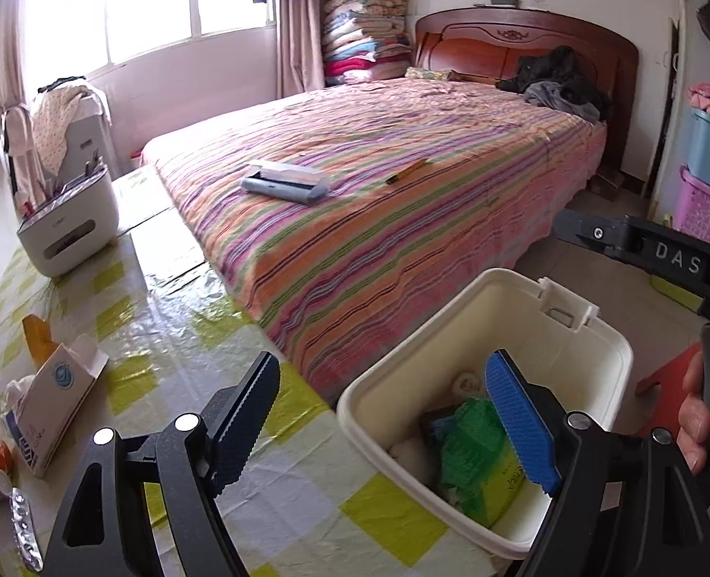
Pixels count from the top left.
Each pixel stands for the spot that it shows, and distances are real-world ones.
range point column 359, row 167 to point column 471, row 470: 18.2 in
measured depth of point column 555, row 425: 2.7 in
z offset point column 110, row 332 from point column 649, row 237: 7.6 in
Euclidean distance point column 649, row 237 to point column 570, row 288: 39.5 in
point column 555, row 425 / point column 110, row 332 distance: 15.2 in
